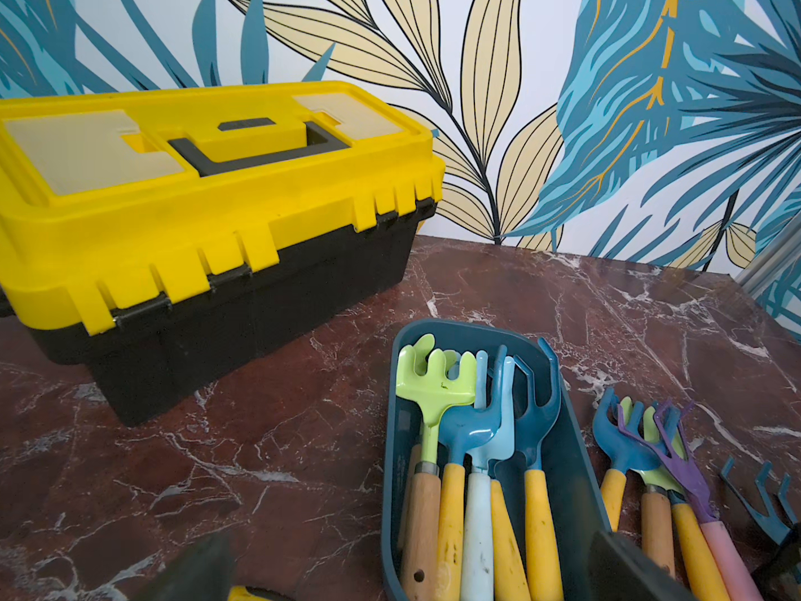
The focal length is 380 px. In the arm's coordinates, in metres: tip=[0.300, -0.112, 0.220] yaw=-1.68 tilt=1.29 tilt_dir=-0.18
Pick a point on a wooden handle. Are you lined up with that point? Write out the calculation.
Wooden handle: pixel (418, 557)
Going straight down, the gripper lands: below the image
Offset right in the image ~ 0.049 m
Offset up in the image ~ 0.052 m
Image right, in the arm's axes = (cos(yaw), sin(yaw)) = (cos(-1.68), sin(-1.68)) = (-0.109, -0.994)
Image up, in the arm's axes = (-sin(yaw), cos(yaw)) = (0.994, -0.109)
Move = offset right * image right + offset up * image up = 0.049 * (-0.109, -0.994) + 0.052 * (0.994, -0.109) = (0.046, -0.054) m
Target = tip + move = (0.300, -0.112) + (0.046, -0.054) = (0.346, -0.166) m
Length of the move = sqrt(0.046**2 + (-0.054)**2) = 0.071 m
Lined up (within 0.02 m)? 0.071 >= 0.02, so no
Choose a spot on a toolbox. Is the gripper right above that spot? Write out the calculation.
Toolbox: pixel (181, 221)
Going straight down, the gripper lands: below the image
Offset right in the image ~ -0.132 m
Offset up in the image ~ 0.179 m
Image right, in the arm's axes = (cos(yaw), sin(yaw)) = (cos(-1.68), sin(-1.68)) = (-0.109, -0.994)
Image up, in the arm's axes = (-sin(yaw), cos(yaw)) = (0.994, -0.109)
Move = offset right * image right + offset up * image up = -0.132 * (-0.109, -0.994) + 0.179 * (0.994, -0.109) = (0.192, 0.112) m
Target = tip + move = (0.300, -0.112) + (0.192, 0.112) = (0.492, 0.000) m
Length of the move = sqrt(0.192**2 + 0.112**2) = 0.222 m
Lined up (within 0.02 m)? 0.222 >= 0.02, so no
